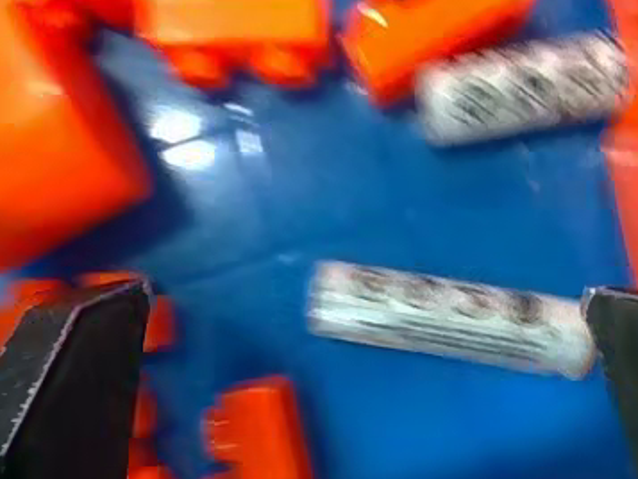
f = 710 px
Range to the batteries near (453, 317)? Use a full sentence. Measured from the camera, the batteries near (453, 317) are 11.8 cm away.
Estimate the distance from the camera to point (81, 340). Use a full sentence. Point (81, 340) lies at roughly 7.5 cm from the camera.
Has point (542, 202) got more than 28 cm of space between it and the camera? no
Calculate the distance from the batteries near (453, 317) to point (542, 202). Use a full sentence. The estimated distance from point (542, 202) to the batteries near (453, 317) is 2.8 cm.
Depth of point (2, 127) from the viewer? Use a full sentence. The range from the camera to point (2, 127) is 10.5 cm.
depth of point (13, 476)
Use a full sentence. Measured from the camera, point (13, 476) is 5.8 cm away.
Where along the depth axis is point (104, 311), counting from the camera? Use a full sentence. The camera is separated from point (104, 311) by 8.5 cm.
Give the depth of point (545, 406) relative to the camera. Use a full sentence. The picture puts point (545, 406) at a depth of 12.3 cm.
